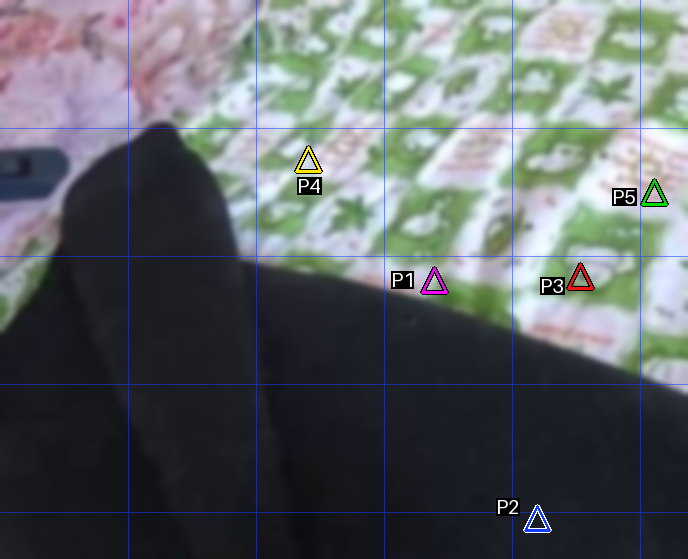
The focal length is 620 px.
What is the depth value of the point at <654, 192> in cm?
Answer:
Around 20.8 centimeters.
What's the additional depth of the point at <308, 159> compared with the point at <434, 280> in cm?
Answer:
By about 10.1 centimeters.
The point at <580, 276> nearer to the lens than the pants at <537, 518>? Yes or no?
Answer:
no
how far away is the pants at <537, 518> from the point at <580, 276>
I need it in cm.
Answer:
They're about 9.3 centimeters apart.
